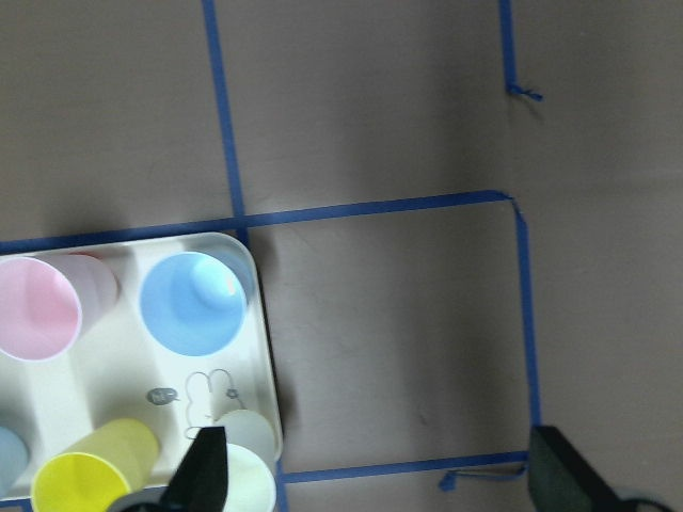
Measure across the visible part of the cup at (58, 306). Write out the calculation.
Physical size ~ 6.9 cm
Opposite edges: (58, 255), (58, 354)
Size in pixels = 354 - 255 = 99 px
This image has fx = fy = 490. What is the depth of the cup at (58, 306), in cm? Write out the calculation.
Depth = focal length * physical size / size in pixels = 490 * 6.9 / 99 = 34.2 cm
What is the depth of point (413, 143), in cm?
35.2
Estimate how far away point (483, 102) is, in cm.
34.9
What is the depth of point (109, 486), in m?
0.360
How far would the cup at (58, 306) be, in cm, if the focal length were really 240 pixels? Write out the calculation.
Depth = focal length * physical size / size in pixels = 240 * 6.9 / 99 = 16.7 cm
